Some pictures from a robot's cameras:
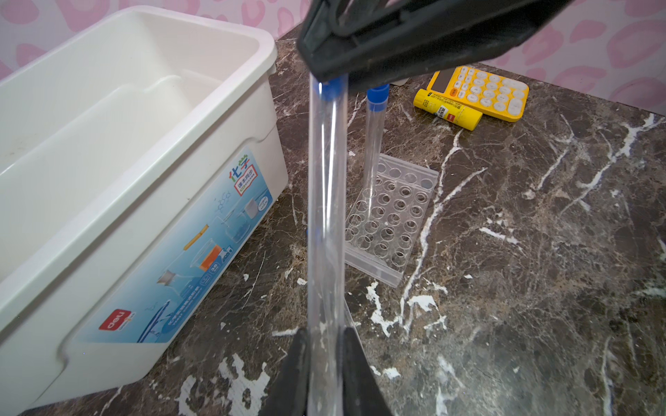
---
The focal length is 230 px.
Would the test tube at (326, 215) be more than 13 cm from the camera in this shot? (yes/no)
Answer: no
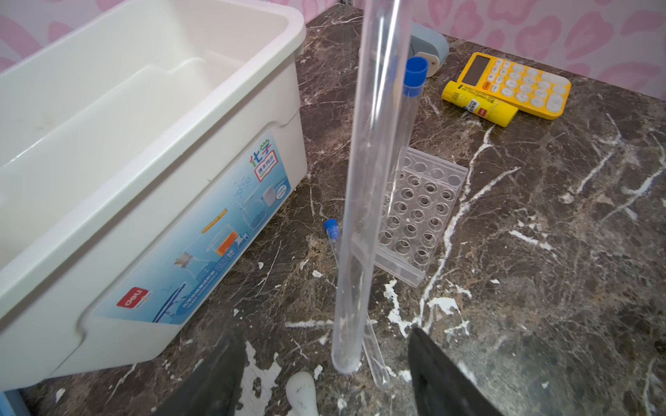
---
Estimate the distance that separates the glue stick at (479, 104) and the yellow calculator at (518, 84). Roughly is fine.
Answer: I'd say 8 cm.
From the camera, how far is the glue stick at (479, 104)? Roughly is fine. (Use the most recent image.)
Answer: Depth: 32 cm.
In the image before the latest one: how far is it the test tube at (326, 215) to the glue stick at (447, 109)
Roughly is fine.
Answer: 34 cm
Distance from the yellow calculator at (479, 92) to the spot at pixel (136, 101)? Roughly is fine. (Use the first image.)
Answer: Roughly 49 cm.
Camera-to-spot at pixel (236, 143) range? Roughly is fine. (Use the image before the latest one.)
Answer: Roughly 21 cm.
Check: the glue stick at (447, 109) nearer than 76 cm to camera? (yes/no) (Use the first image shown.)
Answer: yes
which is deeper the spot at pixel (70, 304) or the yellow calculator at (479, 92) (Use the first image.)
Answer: The yellow calculator at (479, 92) is deeper.
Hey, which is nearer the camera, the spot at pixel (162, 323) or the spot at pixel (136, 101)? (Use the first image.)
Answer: The spot at pixel (162, 323) is closer to the camera.
